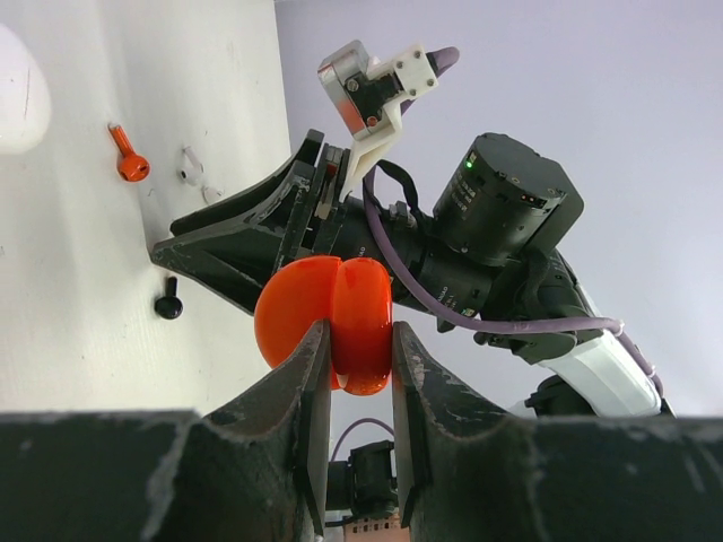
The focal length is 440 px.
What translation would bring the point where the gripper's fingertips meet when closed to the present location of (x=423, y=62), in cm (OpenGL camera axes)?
(2.7, 11.2, -4.8)

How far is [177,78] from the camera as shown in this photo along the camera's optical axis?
0.338m

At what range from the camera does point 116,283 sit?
0.787 ft

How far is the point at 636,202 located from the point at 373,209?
73.8 cm

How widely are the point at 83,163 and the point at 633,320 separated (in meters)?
0.915

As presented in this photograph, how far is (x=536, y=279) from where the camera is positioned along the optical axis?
264 millimetres

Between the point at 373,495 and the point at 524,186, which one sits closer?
the point at 524,186

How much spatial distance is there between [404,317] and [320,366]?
2.490 feet

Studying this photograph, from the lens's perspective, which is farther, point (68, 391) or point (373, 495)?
point (373, 495)

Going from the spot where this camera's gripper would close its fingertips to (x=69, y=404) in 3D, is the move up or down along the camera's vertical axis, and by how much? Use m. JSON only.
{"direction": "down", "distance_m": 0.042}

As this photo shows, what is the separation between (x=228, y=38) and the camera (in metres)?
0.470

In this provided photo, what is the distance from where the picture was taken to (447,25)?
778mm

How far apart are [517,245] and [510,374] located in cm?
66.3

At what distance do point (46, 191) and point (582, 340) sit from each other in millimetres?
335

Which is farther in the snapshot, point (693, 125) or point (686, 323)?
point (686, 323)

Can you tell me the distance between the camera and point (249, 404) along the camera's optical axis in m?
0.080

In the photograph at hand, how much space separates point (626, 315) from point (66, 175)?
911 millimetres

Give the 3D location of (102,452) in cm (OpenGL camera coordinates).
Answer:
(-2.0, -1.3, -3.2)

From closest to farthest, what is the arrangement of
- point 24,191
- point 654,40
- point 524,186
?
point 24,191 < point 524,186 < point 654,40

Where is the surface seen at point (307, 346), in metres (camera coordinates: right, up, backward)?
(-0.016, -0.020, -0.115)

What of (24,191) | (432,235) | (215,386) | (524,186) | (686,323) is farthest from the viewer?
(686,323)

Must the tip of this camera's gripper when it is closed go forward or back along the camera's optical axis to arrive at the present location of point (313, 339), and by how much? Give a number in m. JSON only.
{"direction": "back", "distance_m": 0.027}

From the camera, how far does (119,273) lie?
242mm

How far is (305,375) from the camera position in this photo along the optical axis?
9.5 centimetres

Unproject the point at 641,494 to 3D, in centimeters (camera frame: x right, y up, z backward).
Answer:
(1.9, -1.6, -3.1)

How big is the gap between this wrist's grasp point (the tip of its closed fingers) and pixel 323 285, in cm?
2.0

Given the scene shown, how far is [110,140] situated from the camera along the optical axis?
0.801 ft
